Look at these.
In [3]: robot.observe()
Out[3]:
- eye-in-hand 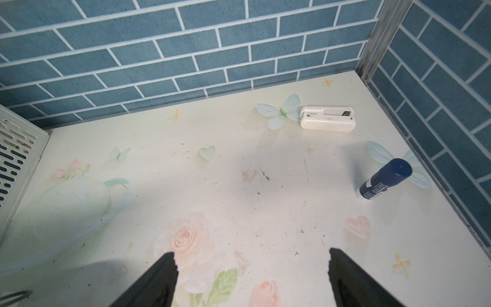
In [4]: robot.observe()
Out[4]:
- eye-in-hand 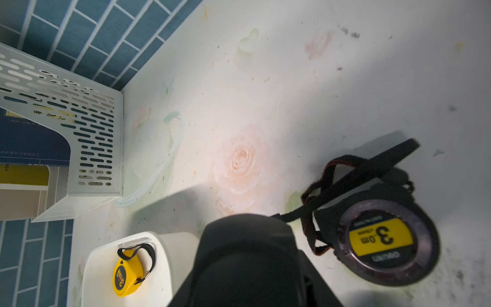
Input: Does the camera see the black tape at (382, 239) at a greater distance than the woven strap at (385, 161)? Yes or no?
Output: no
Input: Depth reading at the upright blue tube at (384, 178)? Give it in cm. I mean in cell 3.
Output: 23.2 cm
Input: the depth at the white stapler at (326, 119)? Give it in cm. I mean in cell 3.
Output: 34.9 cm
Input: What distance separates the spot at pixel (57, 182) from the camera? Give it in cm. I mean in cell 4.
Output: 41.7 cm
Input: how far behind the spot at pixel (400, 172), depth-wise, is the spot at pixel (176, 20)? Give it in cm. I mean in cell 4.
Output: 24.8 cm
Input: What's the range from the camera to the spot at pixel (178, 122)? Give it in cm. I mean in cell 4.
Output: 31.8 cm
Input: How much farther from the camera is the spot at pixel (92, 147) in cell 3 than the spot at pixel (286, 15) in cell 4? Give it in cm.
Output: 17.8 cm
